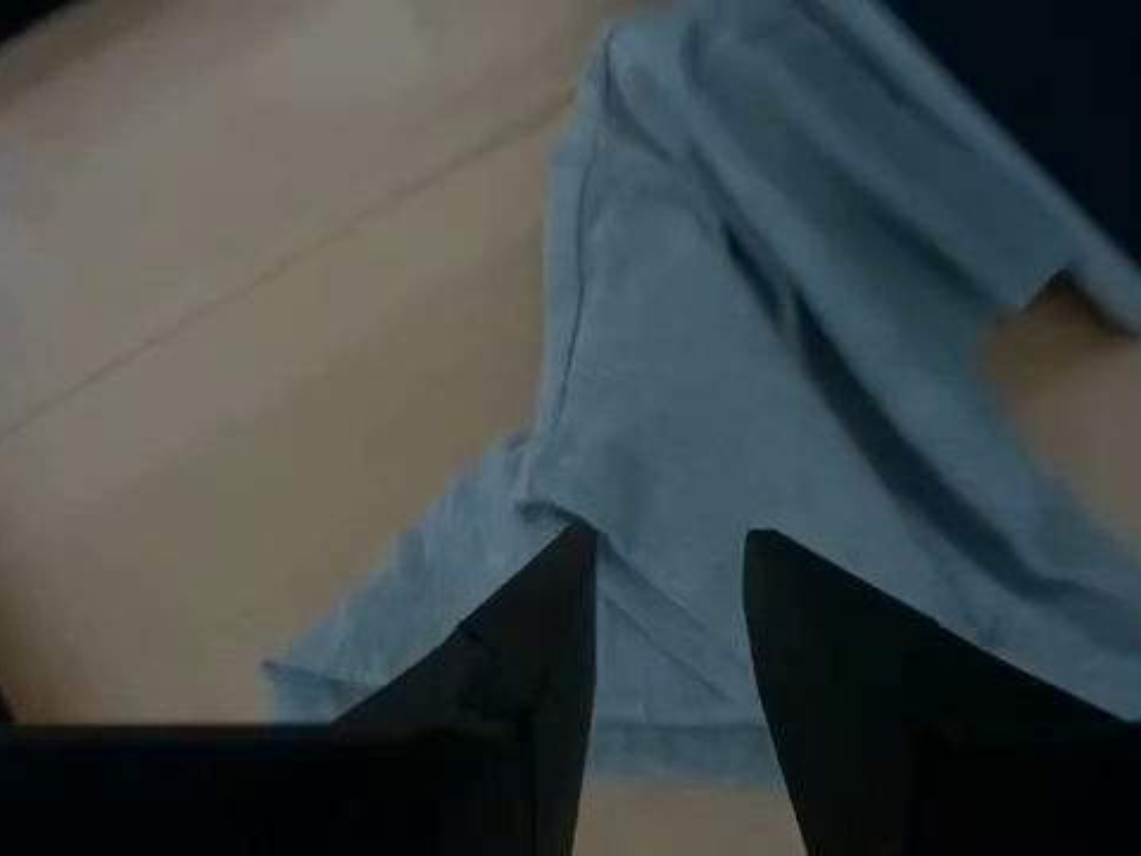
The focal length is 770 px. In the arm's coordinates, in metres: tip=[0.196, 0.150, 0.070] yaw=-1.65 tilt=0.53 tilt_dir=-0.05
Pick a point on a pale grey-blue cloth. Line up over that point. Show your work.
Pale grey-blue cloth: at (799, 229)
Going straight down, the gripper lands at: (654, 573)
Offset right in the image ≈ 0.032 m
Offset up in the image ≈ 0.075 m
Image right, in the arm's axes = (cos(yaw), sin(yaw)) = (cos(-1.65), sin(-1.65)) = (-0.079, -0.997)
Image up, in the arm's axes = (-sin(yaw), cos(yaw)) = (0.997, -0.079)
Move = offset right × image right + offset up × image up = 0.032 × (-0.079, -0.997) + 0.075 × (0.997, -0.079) = (0.072, -0.038) m
Goal = tip + move = (0.196, 0.150) + (0.072, -0.038) = (0.268, 0.112) m
Distance to move = √(0.072² + (-0.038)²) = 0.081 m
Lined up to begin with (within 0.02 m)? 0.081 ≥ 0.02, so no
